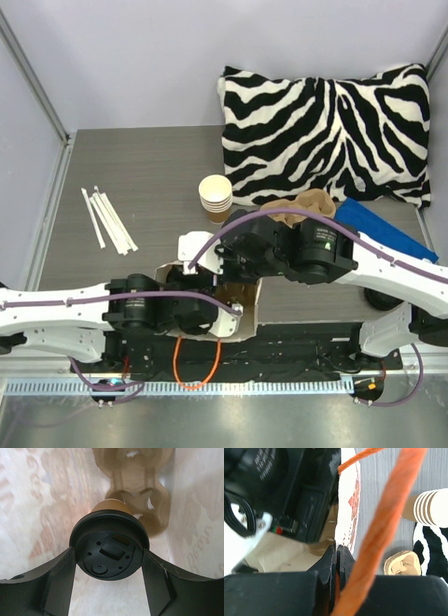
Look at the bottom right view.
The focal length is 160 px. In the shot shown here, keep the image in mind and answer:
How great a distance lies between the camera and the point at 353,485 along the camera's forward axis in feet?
0.508

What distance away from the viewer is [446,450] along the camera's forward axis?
1.628ft

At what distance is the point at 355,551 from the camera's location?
47.2 centimetres

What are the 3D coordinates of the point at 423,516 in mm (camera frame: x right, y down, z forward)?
(207, -37, 371)

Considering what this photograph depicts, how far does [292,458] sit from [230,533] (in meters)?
0.079

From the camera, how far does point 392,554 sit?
0.508m

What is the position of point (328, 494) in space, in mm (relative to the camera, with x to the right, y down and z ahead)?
(-7, -34, 144)

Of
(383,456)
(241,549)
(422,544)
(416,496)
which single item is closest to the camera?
(241,549)

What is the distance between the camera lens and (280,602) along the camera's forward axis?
0.032m

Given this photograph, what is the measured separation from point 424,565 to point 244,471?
548 mm

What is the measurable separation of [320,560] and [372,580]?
6.8cm

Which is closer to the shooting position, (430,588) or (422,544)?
(430,588)

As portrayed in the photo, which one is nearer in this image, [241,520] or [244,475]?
[244,475]

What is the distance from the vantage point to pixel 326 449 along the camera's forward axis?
0.504 ft

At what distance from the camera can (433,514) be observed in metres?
0.349

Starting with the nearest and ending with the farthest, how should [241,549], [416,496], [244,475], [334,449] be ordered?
1. [244,475]
2. [241,549]
3. [334,449]
4. [416,496]

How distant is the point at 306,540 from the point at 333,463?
0.247ft

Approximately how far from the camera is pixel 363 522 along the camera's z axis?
46.5 centimetres

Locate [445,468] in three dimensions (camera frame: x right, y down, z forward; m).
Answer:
(0.357, -0.207, 0.506)

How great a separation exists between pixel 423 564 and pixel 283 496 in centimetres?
51.2

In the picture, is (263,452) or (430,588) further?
(263,452)

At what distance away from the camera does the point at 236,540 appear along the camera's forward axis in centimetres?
13.1

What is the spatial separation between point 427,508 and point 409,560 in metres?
0.182
